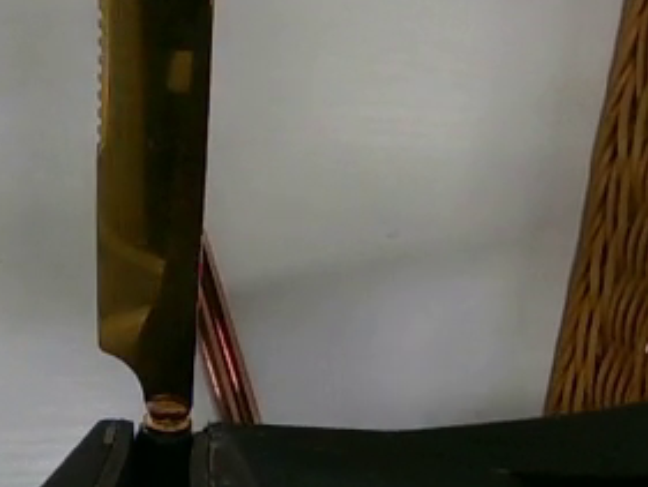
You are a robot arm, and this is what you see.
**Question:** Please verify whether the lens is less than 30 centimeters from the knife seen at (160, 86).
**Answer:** yep

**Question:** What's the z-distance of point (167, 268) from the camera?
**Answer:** 13.5 centimeters

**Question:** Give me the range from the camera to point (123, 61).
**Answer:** 12.5 centimeters

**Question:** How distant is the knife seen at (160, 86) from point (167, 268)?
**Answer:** 2.7 centimeters

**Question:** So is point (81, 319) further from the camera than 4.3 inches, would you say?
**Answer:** yep

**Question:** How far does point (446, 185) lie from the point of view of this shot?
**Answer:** 33.5 centimeters

